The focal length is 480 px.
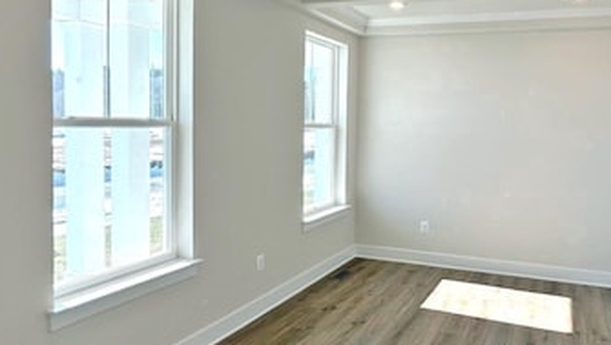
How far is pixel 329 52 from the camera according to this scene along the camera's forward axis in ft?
15.5

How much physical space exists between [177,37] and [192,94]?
335 millimetres

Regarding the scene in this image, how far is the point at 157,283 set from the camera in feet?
9.36

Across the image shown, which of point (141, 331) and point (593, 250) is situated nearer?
point (141, 331)

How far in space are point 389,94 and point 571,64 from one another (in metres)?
1.81

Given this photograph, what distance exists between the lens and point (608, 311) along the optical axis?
11.1 feet

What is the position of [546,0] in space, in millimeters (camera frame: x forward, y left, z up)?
(3431, -1922, 1377)

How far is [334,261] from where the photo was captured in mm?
4766

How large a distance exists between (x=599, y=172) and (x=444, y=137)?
1.49 meters

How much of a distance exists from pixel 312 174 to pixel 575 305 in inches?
101

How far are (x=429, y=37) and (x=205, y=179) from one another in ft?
8.85

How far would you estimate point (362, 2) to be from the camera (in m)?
3.57

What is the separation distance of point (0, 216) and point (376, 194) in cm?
344

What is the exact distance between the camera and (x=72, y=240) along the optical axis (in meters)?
2.57

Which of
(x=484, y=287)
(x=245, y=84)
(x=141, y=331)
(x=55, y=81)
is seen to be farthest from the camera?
(x=484, y=287)

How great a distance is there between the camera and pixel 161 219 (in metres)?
3.05

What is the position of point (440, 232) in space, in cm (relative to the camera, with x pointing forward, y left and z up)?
(471, -139, -61)

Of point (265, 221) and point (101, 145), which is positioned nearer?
point (101, 145)

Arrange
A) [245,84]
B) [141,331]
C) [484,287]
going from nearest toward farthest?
1. [141,331]
2. [245,84]
3. [484,287]

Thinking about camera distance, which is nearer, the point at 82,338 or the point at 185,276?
the point at 82,338

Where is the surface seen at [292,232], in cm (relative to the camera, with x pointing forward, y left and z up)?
(404, 6, -48)

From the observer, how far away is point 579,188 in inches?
156

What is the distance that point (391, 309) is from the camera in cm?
373
